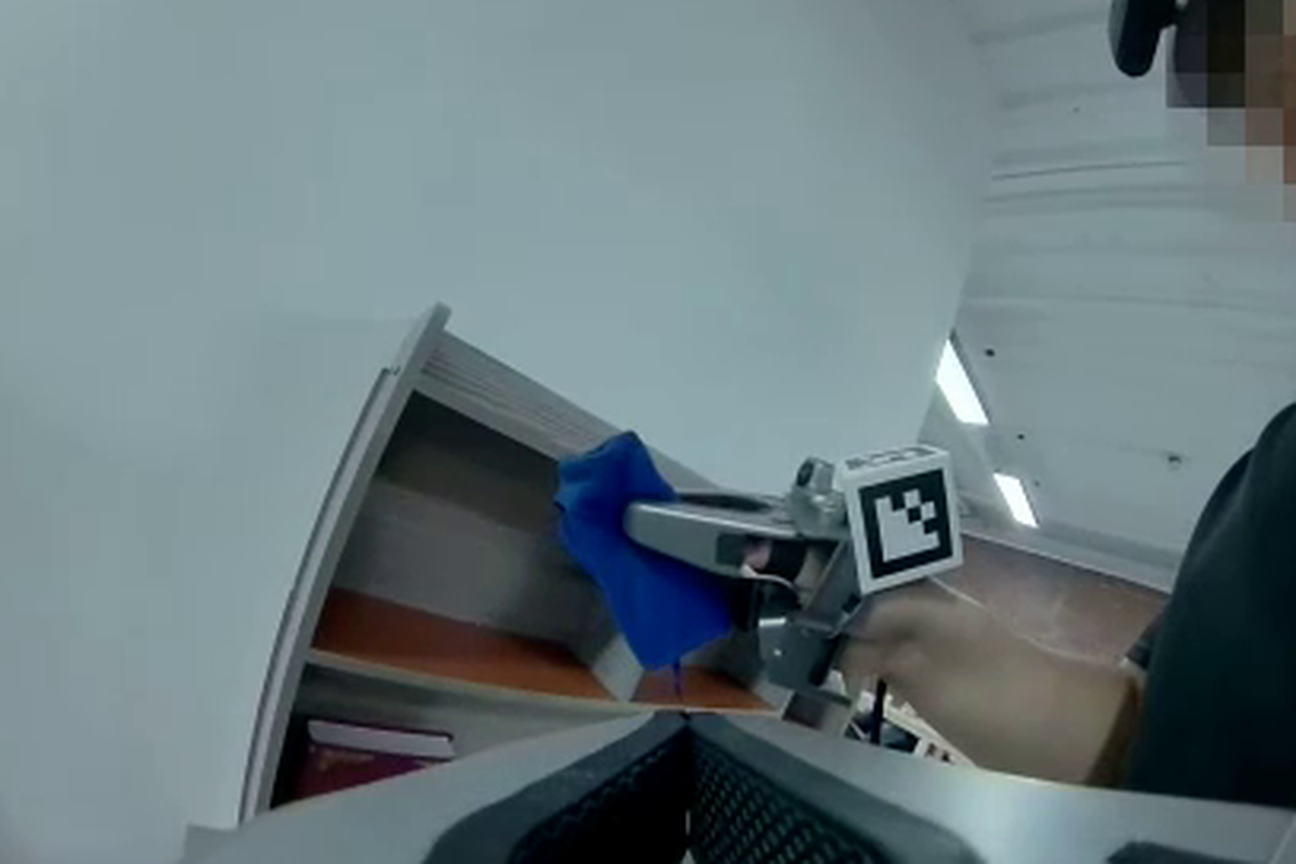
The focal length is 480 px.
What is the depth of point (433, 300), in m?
0.407
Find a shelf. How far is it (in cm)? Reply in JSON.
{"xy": [427, 595], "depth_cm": 45.2}
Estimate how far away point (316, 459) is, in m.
0.367
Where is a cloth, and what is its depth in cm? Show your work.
Location: (624, 551)
Opposite edges: (582, 455), (693, 651)
Apparent span = √((693 - 582)² + (651 - 455)²) = 225 px
Real span ≈ 14.2 cm
Depth = focal length · real span / apparent span = 480 · 14.2 / 225 = 30.3 cm
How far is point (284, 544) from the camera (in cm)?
35.8
